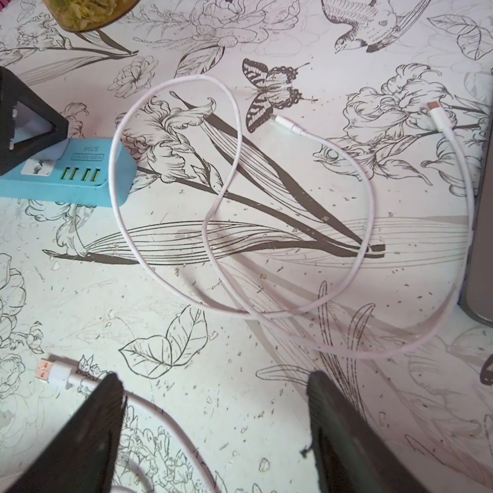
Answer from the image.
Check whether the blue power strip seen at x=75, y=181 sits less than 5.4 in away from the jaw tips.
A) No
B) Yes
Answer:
A
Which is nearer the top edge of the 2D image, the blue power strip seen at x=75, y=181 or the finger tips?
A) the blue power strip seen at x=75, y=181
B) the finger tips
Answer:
A
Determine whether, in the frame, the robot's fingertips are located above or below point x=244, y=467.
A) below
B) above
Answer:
B
